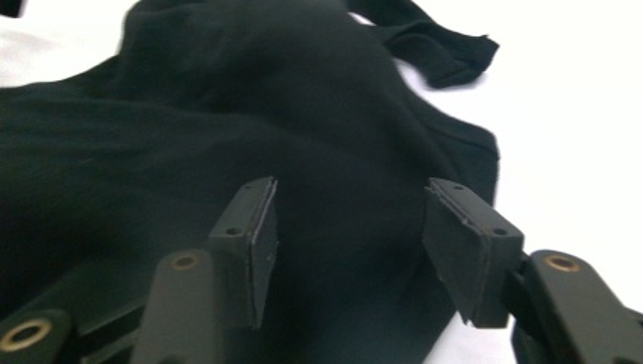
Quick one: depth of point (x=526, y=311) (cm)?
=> Somewhere near 6.4 centimetres.
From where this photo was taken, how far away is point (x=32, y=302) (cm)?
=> Roughly 11.6 centimetres.
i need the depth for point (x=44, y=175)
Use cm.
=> Looks like 14.7 centimetres.
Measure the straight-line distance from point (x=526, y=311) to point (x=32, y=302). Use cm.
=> I'd say 15.2 centimetres.
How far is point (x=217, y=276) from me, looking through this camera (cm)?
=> 6.6 centimetres from the camera.
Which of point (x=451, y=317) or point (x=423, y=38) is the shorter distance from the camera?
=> Point (x=451, y=317), I think.
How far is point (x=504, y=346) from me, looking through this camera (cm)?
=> About 12.7 centimetres from the camera.
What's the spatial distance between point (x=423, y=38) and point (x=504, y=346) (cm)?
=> It's about 18.1 centimetres.
